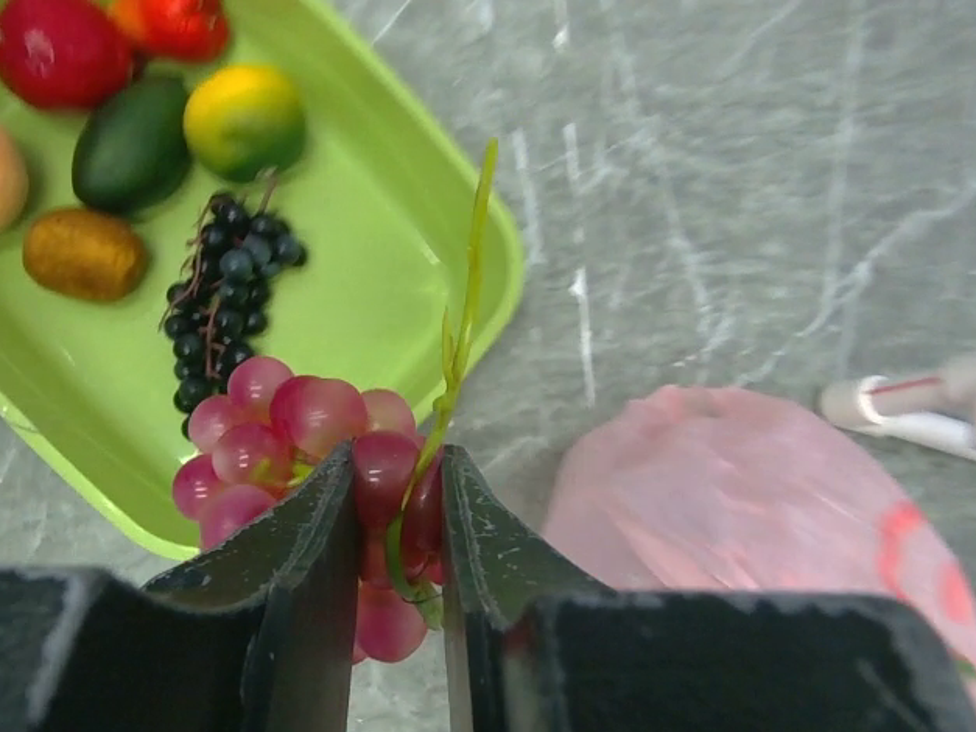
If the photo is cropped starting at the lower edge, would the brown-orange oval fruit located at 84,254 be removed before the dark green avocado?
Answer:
yes
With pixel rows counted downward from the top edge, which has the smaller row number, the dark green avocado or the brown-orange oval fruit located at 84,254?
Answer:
the dark green avocado
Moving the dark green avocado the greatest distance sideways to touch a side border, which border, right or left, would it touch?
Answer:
right
